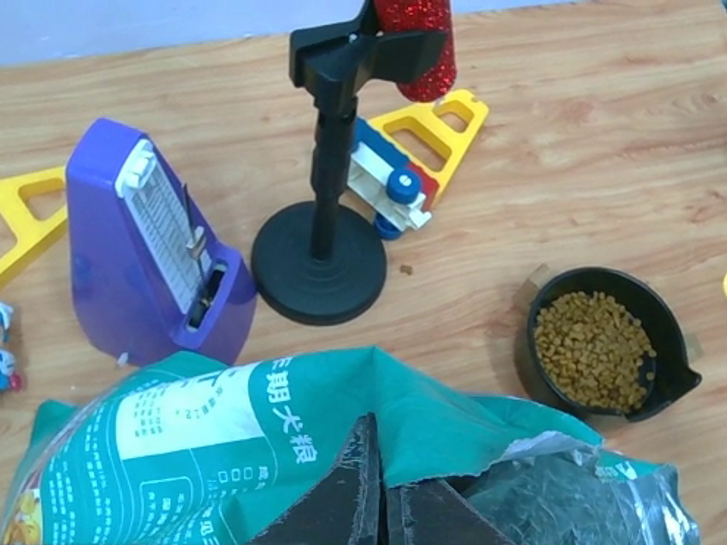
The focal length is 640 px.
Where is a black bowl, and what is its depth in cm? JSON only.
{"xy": [588, 279], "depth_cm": 50.7}
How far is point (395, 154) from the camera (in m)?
0.517
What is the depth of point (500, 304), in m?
0.538
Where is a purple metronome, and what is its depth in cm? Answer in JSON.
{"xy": [165, 294], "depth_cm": 38.5}
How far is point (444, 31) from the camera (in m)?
0.335
